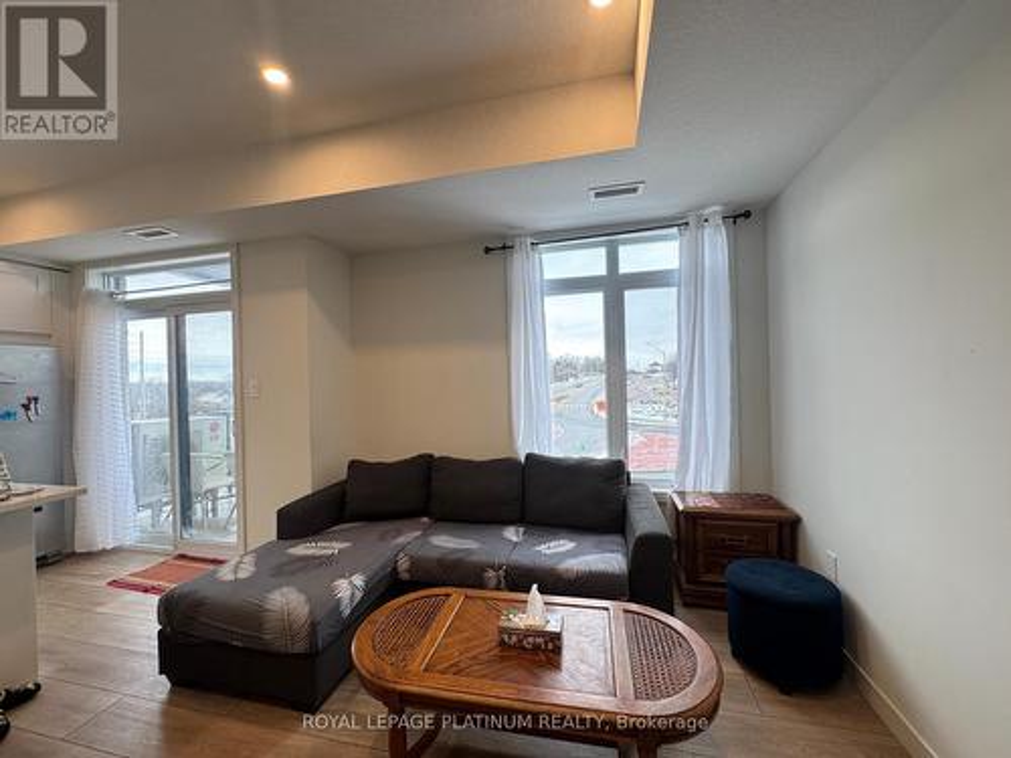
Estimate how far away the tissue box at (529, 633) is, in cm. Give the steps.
Opposite edges: (498, 629), (562, 634)
Real span ≈ 21.9 cm
Span in pixels = sqrt((562 - 498)^2 + (634 - 629)^2) = 64 px
Focal length ≈ 440 px
Depth = focal length * real span / span in pixels = 440 * 21.9 / 64 = 150.6 cm
